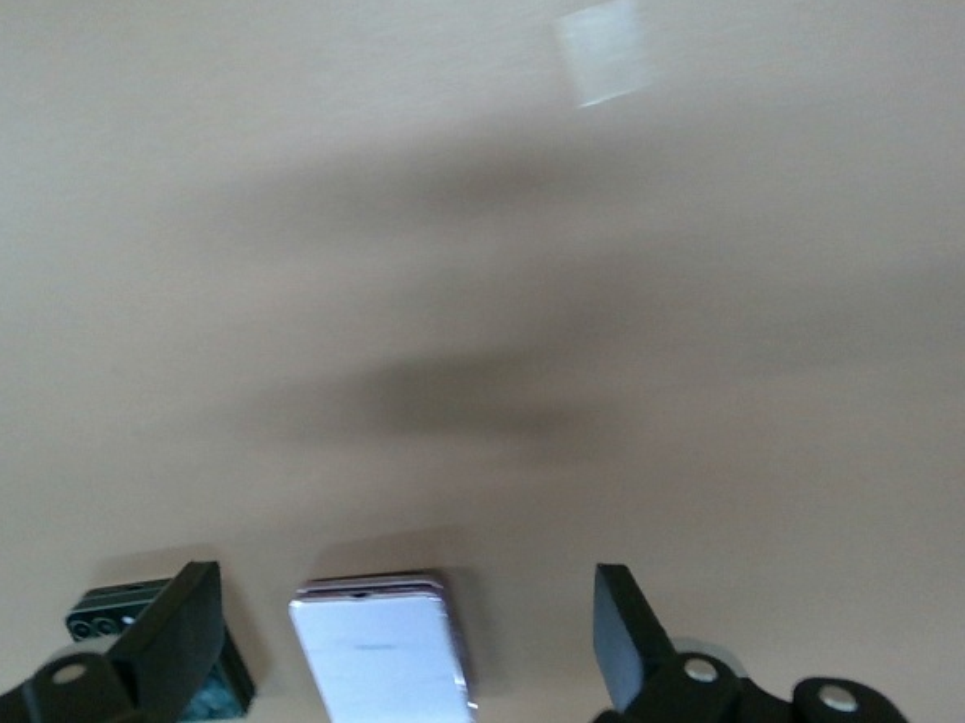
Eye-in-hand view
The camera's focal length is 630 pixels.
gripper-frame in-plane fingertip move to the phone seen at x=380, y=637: 0.9 inches to the left and 3.6 inches down
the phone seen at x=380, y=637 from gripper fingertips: 6.3 inches
